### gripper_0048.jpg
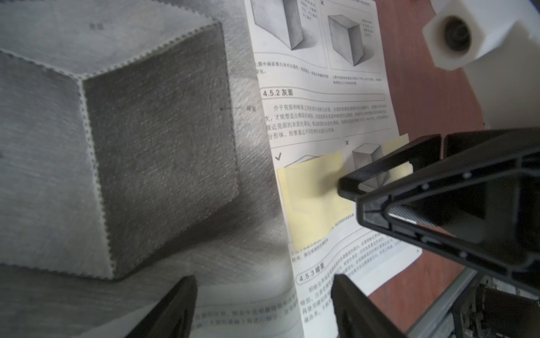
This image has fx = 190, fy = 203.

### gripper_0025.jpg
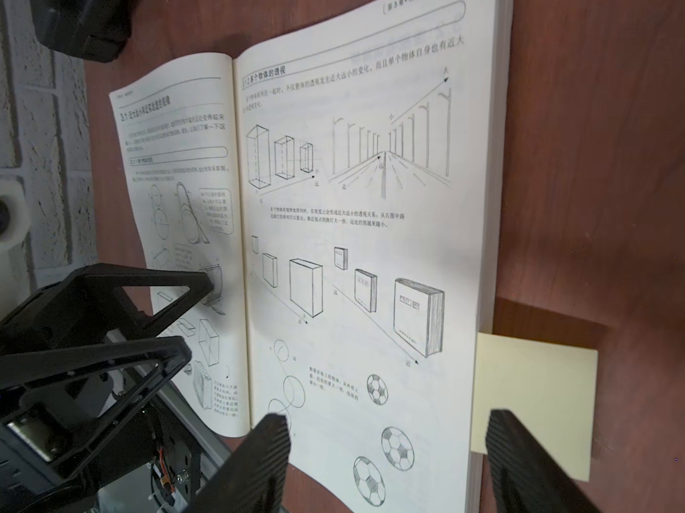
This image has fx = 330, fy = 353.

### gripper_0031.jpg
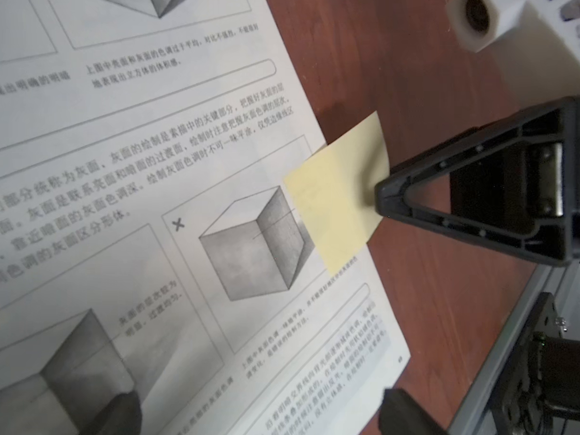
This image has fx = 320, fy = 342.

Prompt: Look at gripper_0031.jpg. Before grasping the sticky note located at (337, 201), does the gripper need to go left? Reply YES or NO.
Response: NO

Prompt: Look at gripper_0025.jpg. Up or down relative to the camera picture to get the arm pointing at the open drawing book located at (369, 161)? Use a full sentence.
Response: To line up on the open drawing book located at (369, 161), the camera view shows the gripper should go up.

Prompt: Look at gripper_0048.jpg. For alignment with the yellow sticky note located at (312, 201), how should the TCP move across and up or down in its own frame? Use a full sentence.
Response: Lining the jaws up with the yellow sticky note located at (312, 201) requires a translation of 35 mm to the right and 4 mm up.

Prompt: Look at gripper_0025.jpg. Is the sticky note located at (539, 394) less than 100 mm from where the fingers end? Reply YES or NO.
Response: YES

